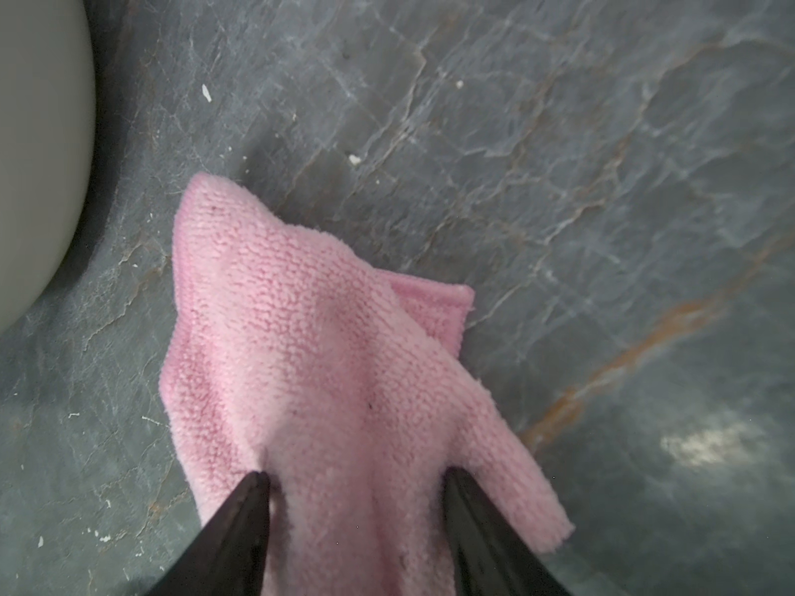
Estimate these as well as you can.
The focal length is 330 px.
Prompt: Find the gripper-frame vertical offset from the pointing axis to the pink terry cloth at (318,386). Use cm. Answer in JSON. Use signs: + is up.
Response: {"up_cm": 2.5}

Prompt: In which direction and by how much should the end effector translate sideways to align with the pink terry cloth? Use cm. Answer in JSON. Use signs: + is left.
Response: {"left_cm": 1.2}

Prompt: How far into the scene is the pink terry cloth, counting from the camera? Use cm. Answer in JSON.
Response: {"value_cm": 9.4}

